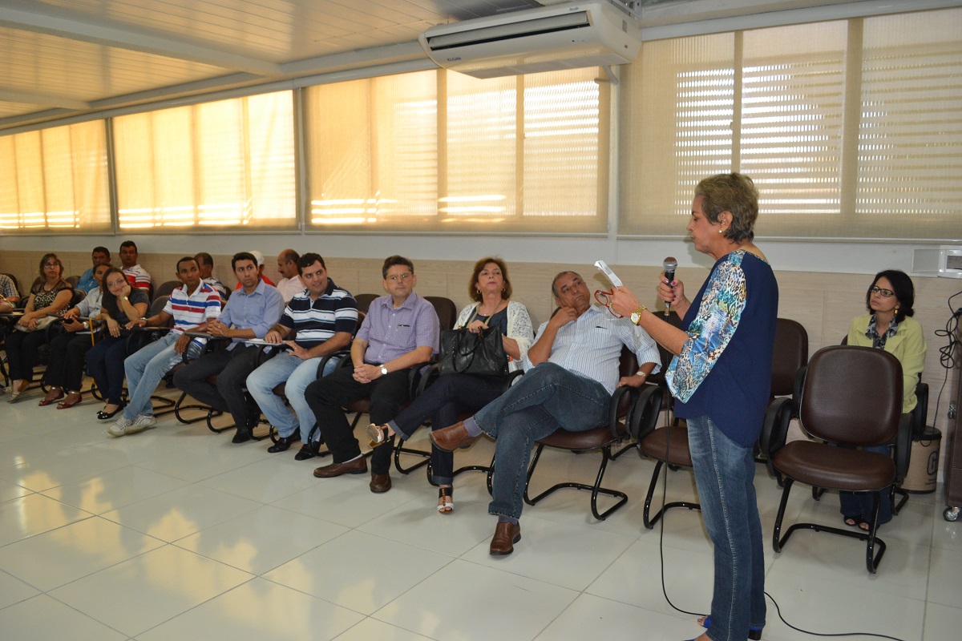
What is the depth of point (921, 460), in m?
3.996
